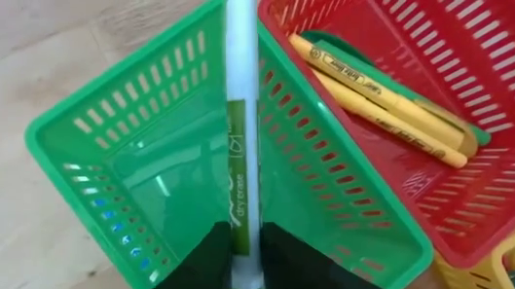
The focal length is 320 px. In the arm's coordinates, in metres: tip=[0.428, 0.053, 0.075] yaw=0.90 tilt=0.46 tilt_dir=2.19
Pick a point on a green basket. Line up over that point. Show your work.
Green basket: pixel (192, 185)
Going straight down, the gripper lands at: (242, 233)
Error right in the picture ≈ -0.013 m
Error up in the picture ≈ 0.021 m
Picture right, in the arm's axes = (cos(yaw), sin(yaw)) = (cos(0.90), sin(0.90)) = (0.622, 0.783)
Picture up, in the arm's axes = (-sin(yaw), cos(yaw)) = (-0.783, 0.622)
Move = error right × picture right + error up × picture up = -0.013 × (0.622, 0.783) + 0.021 × (-0.783, 0.622) = (-0.025, 0.003) m
Target = tip + move = (0.428, 0.053) + (-0.025, 0.003) = (0.403, 0.056) m
Distance to move = √((-0.025)² + 0.003²) = 0.025 m
Already lined up (within 0.02 m)? 0.025 ≥ 0.02, so no
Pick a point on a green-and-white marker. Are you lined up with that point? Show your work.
Green-and-white marker: pixel (239, 157)
Going straight down, the gripper lands at: (242, 233)
Error right in the picture ≈ -0.004 m
Error up in the picture ≈ 0.025 m
Picture right, in the arm's axes = (cos(yaw), sin(yaw)) = (cos(0.90), sin(0.90)) = (0.622, 0.783)
Picture up, in the arm's axes = (-sin(yaw), cos(yaw)) = (-0.783, 0.622)
Move = error right × picture right + error up × picture up = -0.004 × (0.622, 0.783) + 0.025 × (-0.783, 0.622) = (-0.022, 0.012) m
Target = tip + move = (0.428, 0.053) + (-0.022, 0.012) = (0.406, 0.065) m
Distance to move = √((-0.022)² + 0.012²) = 0.025 m
Lined up (within 0.02 m)? 0.025 ≥ 0.02, so no
